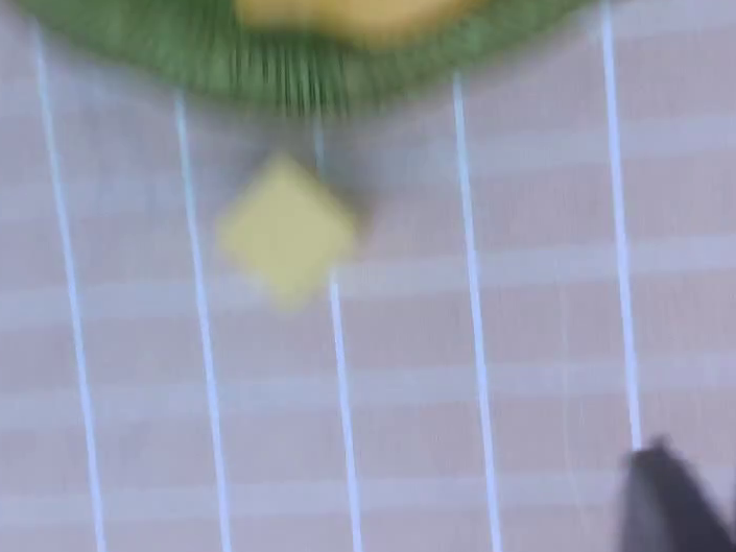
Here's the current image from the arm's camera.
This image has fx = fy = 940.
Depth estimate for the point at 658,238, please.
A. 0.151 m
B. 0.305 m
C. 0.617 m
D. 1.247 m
B
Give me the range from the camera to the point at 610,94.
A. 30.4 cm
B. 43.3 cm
A
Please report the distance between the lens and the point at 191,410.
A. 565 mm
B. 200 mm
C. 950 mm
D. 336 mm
D
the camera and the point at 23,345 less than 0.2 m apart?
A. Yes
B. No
B
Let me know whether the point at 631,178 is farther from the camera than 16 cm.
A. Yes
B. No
A
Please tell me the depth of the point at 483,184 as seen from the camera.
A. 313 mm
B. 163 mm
A
